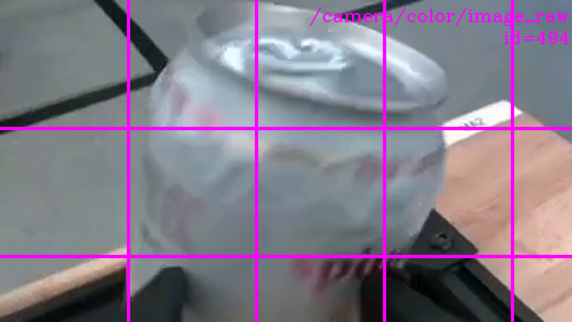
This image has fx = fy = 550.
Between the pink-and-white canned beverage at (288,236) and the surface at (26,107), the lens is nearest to the pink-and-white canned beverage at (288,236).
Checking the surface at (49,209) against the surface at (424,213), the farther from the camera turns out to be the surface at (49,209).
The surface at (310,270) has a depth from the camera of 100 mm.
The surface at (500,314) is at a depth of 198 mm.
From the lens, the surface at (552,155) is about 293 mm away.
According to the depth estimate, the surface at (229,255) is 99 mm from the camera.
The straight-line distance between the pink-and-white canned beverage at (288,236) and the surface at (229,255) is 12 mm.
